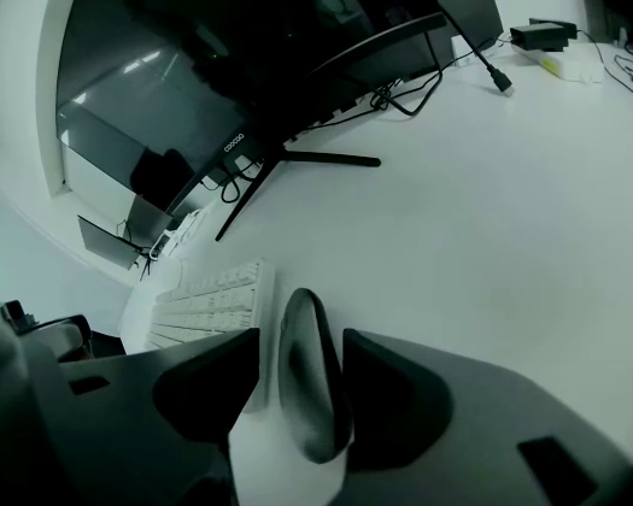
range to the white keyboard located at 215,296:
181 millimeters
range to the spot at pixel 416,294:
116 millimeters
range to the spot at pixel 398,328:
112 millimeters
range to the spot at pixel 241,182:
415 millimeters
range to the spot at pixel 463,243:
112 millimeters
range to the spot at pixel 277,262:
207 millimeters
